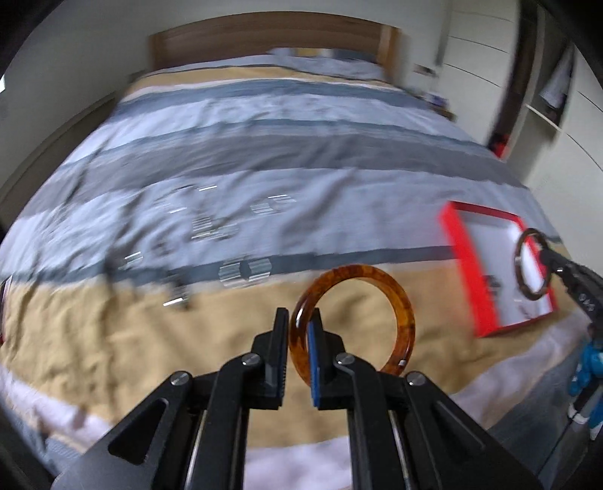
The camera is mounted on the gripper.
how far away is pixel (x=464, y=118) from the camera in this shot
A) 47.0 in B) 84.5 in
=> A) 47.0 in
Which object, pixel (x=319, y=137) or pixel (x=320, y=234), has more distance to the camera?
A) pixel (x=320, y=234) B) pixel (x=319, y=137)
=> B) pixel (x=319, y=137)
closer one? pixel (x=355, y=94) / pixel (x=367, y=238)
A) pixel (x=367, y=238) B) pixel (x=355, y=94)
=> A) pixel (x=367, y=238)
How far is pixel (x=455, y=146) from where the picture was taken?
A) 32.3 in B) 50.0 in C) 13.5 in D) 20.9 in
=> D) 20.9 in
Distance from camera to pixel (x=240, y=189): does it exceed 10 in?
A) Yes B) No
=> A) Yes
